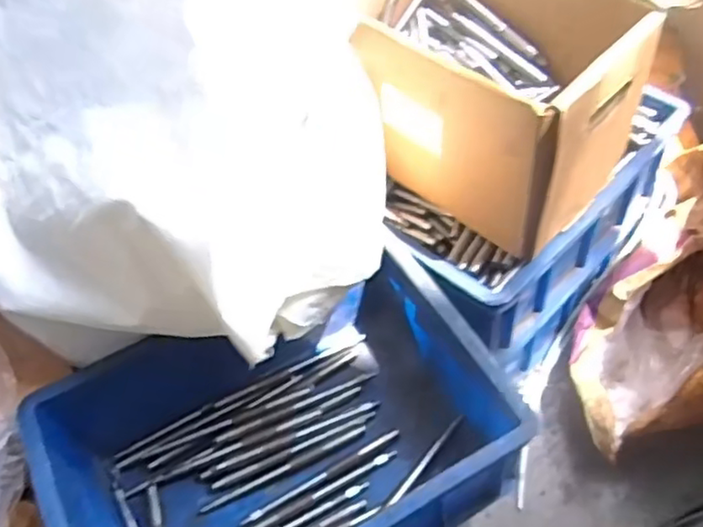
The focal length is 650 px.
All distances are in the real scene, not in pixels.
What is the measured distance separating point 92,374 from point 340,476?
269mm

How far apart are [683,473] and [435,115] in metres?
0.551

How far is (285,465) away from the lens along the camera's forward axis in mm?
710

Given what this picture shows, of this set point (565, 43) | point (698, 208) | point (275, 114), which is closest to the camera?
point (275, 114)

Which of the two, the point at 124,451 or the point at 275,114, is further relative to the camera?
the point at 124,451

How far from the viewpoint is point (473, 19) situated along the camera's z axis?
0.725m

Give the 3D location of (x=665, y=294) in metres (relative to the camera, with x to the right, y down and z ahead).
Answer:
(0.465, 0.045, 0.918)

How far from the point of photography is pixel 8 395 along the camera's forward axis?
0.667m

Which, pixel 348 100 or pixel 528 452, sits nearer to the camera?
pixel 348 100

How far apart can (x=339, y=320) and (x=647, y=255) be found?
41.3cm

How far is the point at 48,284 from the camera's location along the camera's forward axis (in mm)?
602

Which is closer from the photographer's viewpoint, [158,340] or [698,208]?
[158,340]

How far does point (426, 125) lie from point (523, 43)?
16.8cm

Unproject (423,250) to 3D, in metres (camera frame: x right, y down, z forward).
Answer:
(0.079, -0.013, 0.704)

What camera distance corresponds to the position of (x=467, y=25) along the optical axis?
28.48 inches

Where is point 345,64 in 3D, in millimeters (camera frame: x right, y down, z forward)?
(-3, -166, 564)

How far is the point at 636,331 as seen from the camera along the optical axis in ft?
2.822

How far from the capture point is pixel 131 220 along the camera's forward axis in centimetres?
51.7

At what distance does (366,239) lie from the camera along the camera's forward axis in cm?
59.5

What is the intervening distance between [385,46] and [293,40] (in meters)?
0.099

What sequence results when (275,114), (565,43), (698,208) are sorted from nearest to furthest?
(275,114), (565,43), (698,208)

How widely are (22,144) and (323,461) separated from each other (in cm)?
41.6

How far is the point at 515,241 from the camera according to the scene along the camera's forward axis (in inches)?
25.72
